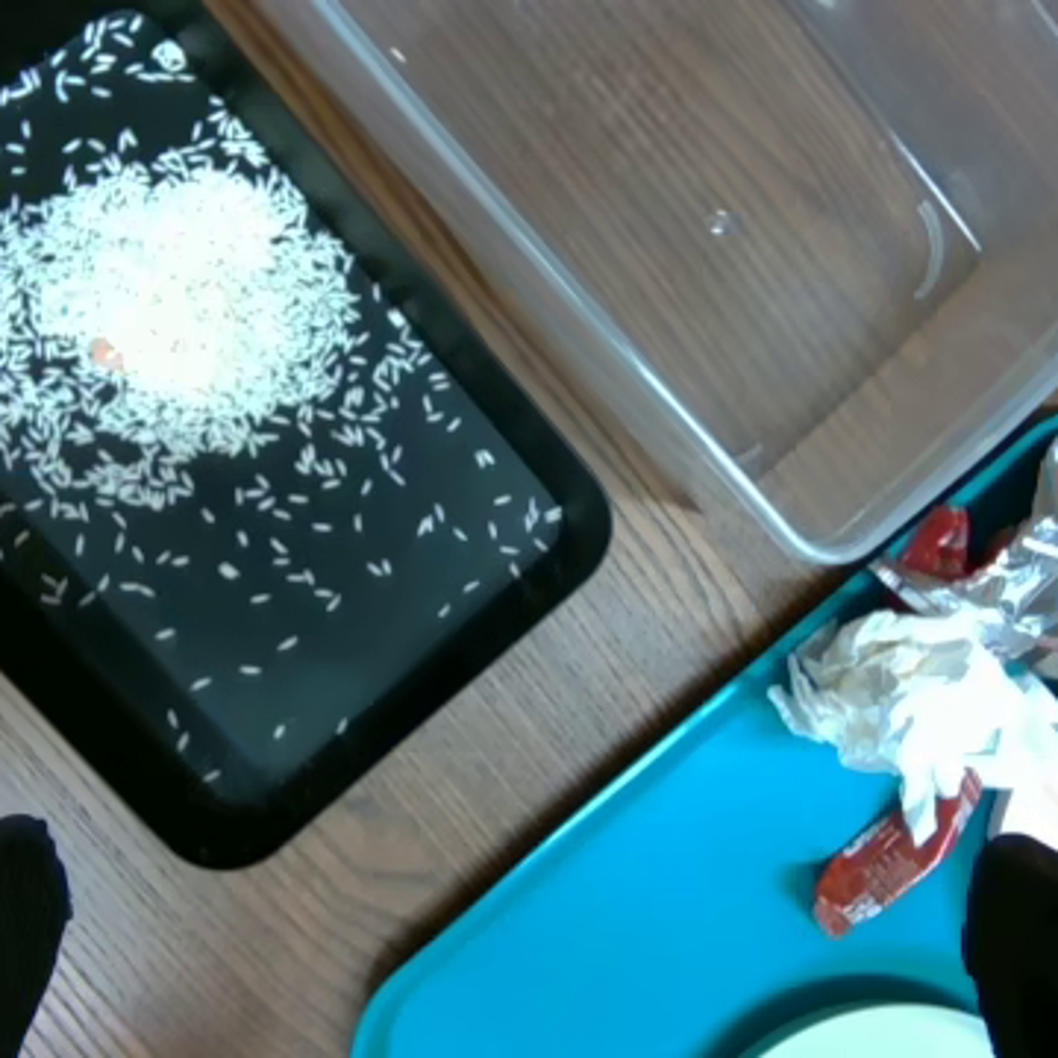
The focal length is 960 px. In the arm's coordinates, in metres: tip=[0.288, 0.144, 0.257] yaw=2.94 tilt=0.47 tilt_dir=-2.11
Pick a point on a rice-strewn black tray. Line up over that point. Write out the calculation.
Rice-strewn black tray: pixel (236, 621)
Where the gripper would land: (396, 608)
Offset right in the picture ≈ -0.058 m
Offset up in the picture ≈ -0.005 m
Picture right, in the arm's axes = (cos(yaw), sin(yaw)) = (cos(2.94), sin(2.94)) = (-0.980, 0.200)
Picture up, in the arm's axes = (-sin(yaw), cos(yaw)) = (-0.200, -0.980)
Move = offset right · picture right + offset up · picture up = -0.058 · (-0.980, 0.200) + (-0.005) · (-0.200, -0.980) = (0.058, -0.007) m
New position = tip + move = (0.288, 0.144) + (0.058, -0.007) = (0.346, 0.137) m
Distance to move = √(0.058² + (-0.007)²) = 0.058 m
Lined up to begin with (within 0.02 m)? 0.058 ≥ 0.02, so no
